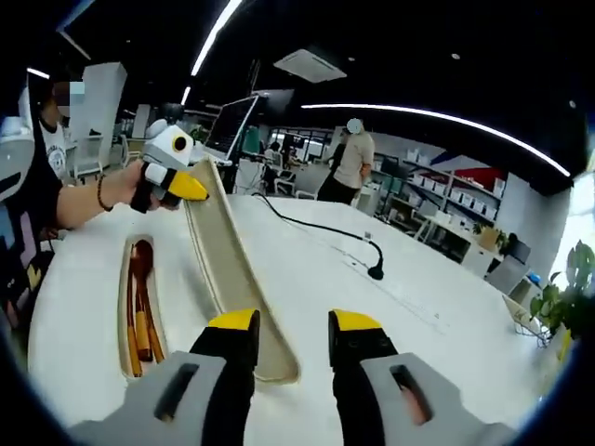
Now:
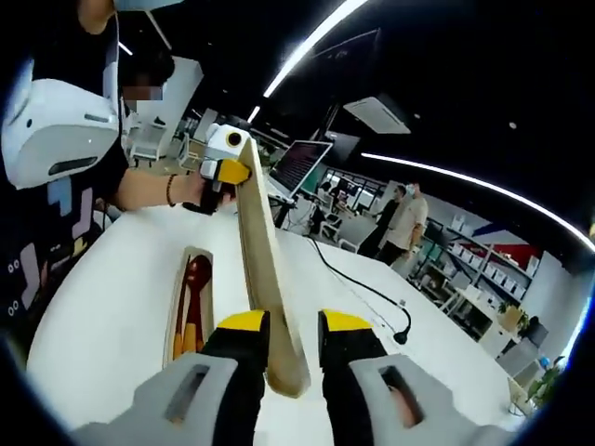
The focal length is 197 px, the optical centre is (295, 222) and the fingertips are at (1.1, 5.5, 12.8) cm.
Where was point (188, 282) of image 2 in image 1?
[133, 272]
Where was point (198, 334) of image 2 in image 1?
[148, 323]
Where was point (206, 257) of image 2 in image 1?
[147, 242]
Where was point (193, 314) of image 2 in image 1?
[142, 303]
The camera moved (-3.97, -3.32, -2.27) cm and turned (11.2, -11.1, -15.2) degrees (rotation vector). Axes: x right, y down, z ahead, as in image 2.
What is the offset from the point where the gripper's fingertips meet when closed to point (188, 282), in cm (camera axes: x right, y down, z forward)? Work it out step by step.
Match in image 1: (133, 272)
Lens distortion: too large to triangulate
Depth by eye ≈ 24.2 cm
Right of the camera ≈ -15.3 cm
Down from the camera ≈ 8.5 cm
Offset = (right, down, depth) - fingertips = (-15.3, 8.5, 24.2) - (1.1, 5.5, 12.8) = (-16.4, 3.0, 11.4) cm
Between the fingers? no
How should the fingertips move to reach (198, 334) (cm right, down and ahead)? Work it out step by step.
Match in image 1: (148, 323)
Lens distortion: too large to triangulate
Depth by eye ≈ 17.2 cm
Right of the camera ≈ -10.7 cm
Down from the camera ≈ 12.4 cm
Offset = (right, down, depth) - fingertips = (-10.7, 12.4, 17.2) - (1.1, 5.5, 12.8) = (-11.8, 6.9, 4.4) cm
Between the fingers? no
